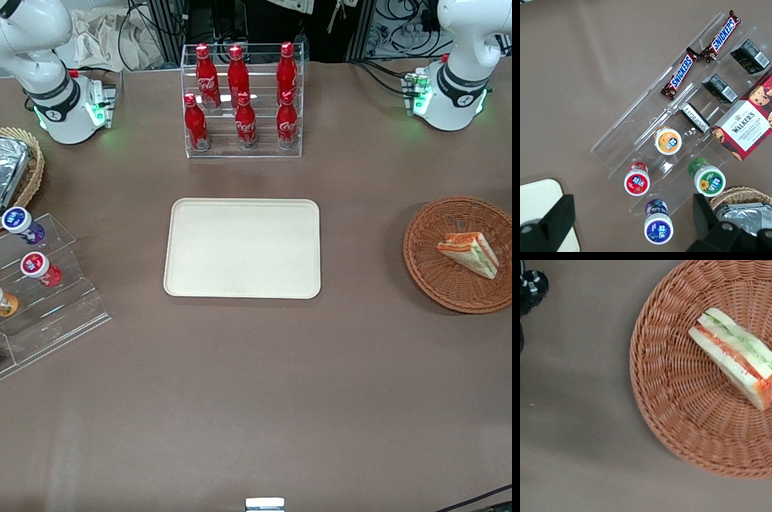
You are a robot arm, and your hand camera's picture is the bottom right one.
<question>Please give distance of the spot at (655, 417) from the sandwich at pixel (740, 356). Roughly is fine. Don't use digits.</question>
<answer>One hundred forty-five millimetres</answer>
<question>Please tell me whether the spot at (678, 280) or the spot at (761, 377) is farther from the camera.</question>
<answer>The spot at (678, 280)</answer>
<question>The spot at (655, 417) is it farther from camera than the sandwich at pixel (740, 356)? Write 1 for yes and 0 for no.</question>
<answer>1</answer>
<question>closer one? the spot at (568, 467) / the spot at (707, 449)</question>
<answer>The spot at (707, 449)</answer>
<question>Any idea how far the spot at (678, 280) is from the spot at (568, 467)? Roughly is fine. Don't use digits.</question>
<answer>Three hundred twenty millimetres</answer>
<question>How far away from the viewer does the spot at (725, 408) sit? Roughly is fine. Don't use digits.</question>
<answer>Five hundred twenty-one millimetres</answer>
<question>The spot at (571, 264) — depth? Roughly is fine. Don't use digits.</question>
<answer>Five hundred forty-six millimetres</answer>
